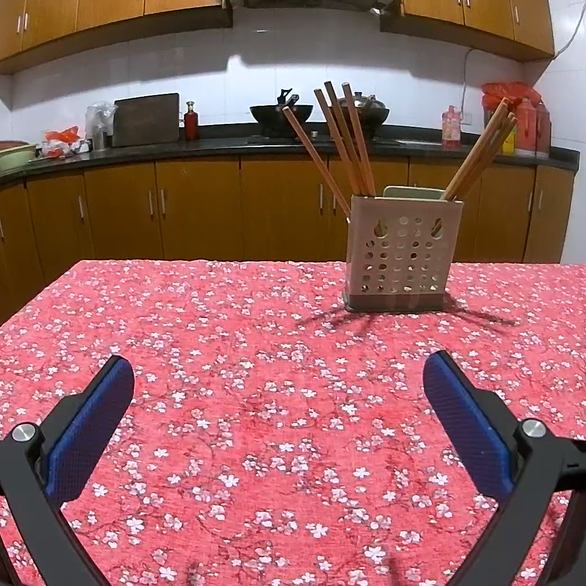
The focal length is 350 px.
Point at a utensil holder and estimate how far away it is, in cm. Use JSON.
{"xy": [404, 234], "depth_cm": 37.7}
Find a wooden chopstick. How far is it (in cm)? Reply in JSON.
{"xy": [353, 119], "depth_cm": 30.4}
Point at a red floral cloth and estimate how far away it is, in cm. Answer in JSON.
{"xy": [278, 472], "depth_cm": 20.8}
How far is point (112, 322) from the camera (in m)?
0.384
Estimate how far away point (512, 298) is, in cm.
42.9
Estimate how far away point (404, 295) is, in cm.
40.7
